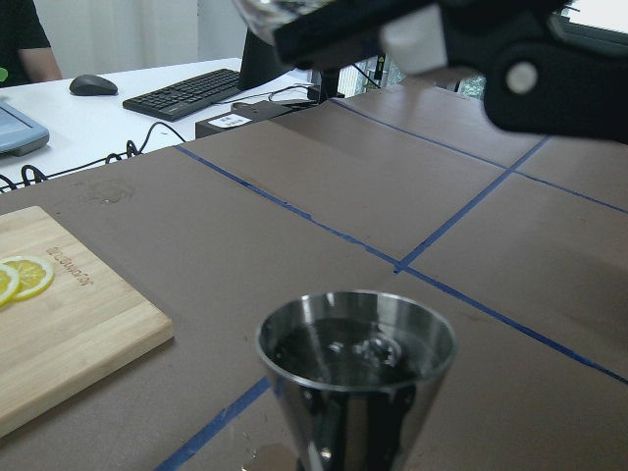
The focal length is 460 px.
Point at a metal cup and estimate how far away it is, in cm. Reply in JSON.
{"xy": [358, 360], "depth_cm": 13.2}
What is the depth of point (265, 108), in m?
1.008
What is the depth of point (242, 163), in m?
0.677
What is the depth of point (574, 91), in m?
0.073
